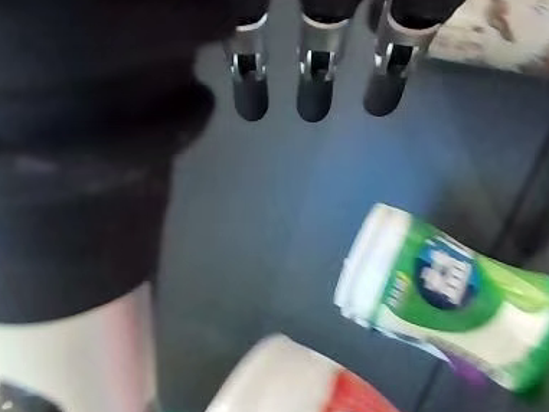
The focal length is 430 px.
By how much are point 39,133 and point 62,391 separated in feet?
0.143

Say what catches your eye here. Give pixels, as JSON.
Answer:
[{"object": "green gum jar", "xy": [451, 294]}]

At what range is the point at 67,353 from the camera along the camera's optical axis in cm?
6.6

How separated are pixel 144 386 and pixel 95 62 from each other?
0.192 ft

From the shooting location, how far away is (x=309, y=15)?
4.90 inches

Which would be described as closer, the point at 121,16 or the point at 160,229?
the point at 121,16

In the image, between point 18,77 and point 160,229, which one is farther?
point 160,229

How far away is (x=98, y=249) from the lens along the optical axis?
61mm

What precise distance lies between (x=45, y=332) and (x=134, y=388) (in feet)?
0.068

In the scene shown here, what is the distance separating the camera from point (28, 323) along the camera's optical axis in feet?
0.205

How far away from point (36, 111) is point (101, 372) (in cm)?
4.4

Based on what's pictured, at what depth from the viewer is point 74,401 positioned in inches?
2.76

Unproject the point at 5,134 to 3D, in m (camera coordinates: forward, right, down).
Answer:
(0.048, -0.031, -0.008)

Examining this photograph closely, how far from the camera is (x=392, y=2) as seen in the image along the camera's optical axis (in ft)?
0.364

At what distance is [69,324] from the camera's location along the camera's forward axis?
0.064m

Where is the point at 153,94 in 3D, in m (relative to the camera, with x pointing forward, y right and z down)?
(0.055, -0.016, -0.014)

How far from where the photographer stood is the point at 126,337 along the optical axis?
0.071 meters
